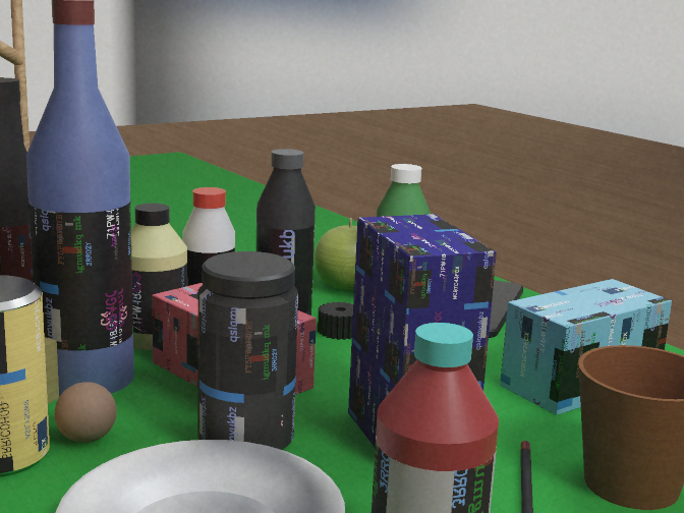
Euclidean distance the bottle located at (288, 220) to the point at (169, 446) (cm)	29
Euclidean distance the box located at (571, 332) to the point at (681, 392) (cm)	11
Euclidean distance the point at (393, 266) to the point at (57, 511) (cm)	26
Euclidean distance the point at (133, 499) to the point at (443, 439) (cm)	23
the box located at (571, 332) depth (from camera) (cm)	75
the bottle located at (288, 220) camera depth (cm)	89
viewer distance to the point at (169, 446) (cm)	66
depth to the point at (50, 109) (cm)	72
